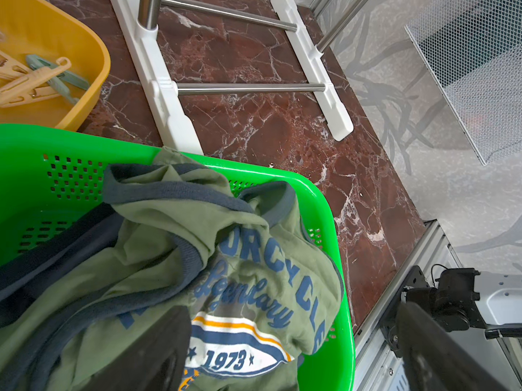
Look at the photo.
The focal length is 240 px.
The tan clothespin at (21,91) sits 354 millimeters from the gripper's fingertips.
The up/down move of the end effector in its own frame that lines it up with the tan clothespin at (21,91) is 51 millimeters up.
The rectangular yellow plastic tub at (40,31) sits 400 millimeters from the gripper's fingertips.
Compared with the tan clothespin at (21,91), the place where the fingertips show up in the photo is lower.
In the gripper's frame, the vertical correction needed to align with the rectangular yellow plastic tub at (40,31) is 105 millimeters up.
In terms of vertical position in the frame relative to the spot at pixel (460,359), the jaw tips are further up.
